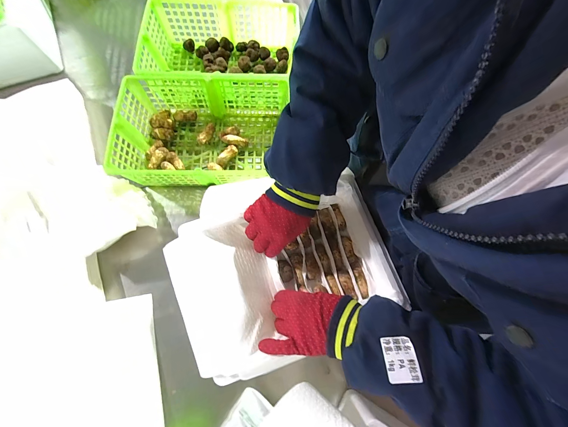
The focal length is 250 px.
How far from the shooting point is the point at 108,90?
1.984 feet

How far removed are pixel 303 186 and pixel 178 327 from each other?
0.376 m

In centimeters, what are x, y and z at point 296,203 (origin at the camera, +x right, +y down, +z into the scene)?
(1.7, -1.4, 34.7)

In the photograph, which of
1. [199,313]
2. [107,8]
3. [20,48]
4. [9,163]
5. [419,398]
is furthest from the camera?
[107,8]

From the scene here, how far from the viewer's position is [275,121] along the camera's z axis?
0.603 m

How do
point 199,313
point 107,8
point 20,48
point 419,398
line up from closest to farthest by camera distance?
point 419,398 < point 199,313 < point 20,48 < point 107,8

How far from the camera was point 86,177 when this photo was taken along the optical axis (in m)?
0.475

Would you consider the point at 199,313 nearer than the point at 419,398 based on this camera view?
No

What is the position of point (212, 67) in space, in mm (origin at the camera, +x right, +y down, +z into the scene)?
(-172, -352, 599)

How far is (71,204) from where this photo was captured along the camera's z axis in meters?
0.462

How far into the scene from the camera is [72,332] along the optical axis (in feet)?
1.400

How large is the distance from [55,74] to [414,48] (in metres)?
0.799

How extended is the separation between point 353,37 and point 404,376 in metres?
0.349

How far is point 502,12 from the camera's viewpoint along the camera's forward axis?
10.6cm

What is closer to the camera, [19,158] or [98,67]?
[19,158]

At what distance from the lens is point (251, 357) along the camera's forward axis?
35.2cm

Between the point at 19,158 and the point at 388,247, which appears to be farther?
the point at 19,158

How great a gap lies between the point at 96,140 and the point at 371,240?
0.657 m

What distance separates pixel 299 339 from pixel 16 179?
599mm

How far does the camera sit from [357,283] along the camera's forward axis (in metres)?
0.417

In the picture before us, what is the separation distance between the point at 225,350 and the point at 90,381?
0.844 feet

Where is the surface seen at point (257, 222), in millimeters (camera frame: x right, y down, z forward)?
(-40, 13, 369)

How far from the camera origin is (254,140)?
58.3 cm
